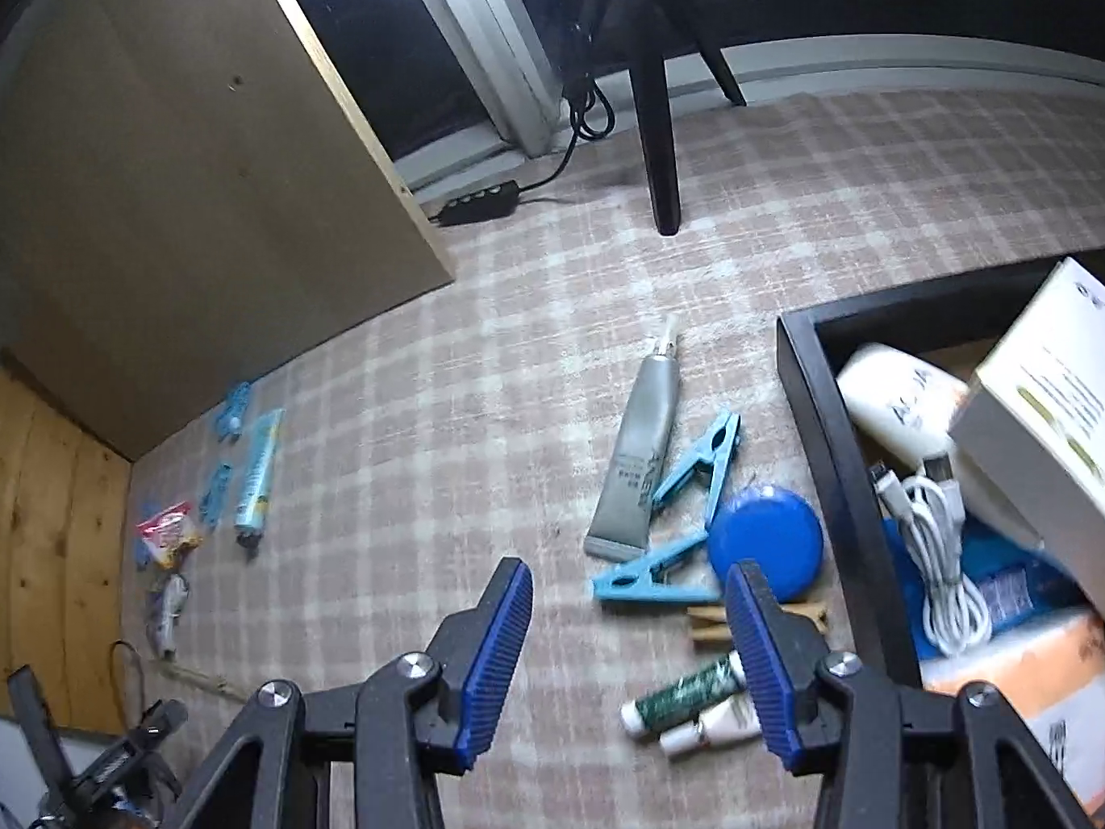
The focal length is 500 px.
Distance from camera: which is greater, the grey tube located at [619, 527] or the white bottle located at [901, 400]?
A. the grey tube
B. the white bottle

A

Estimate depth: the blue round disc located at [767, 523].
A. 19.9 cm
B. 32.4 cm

A

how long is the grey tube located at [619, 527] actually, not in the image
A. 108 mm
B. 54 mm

A

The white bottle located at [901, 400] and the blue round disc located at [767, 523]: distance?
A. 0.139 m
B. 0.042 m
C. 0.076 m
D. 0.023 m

C

